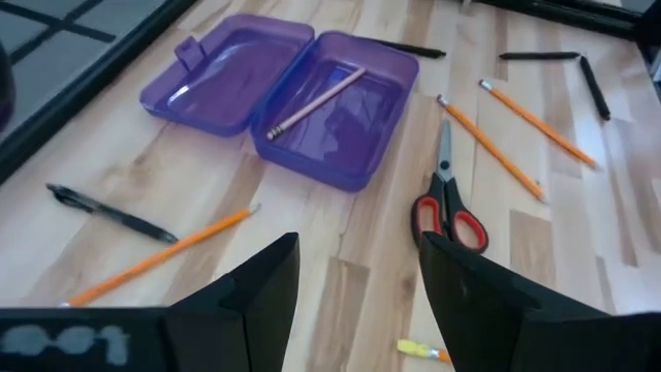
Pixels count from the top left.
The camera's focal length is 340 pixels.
With x set to the orange pencil at (116, 280)'s center column, would img[:, x:] contain the scissors at (441, 196)'s center?
yes
Moving a pointer leftward across the image, is the orange pencil at (116, 280) reached after the scissors at (441, 196)?
yes
Suppose the picture is drawn on a screen starting at its bottom row. Which shows up first, the scissors at (441, 196) or the orange pencil at (116, 280)?
the orange pencil
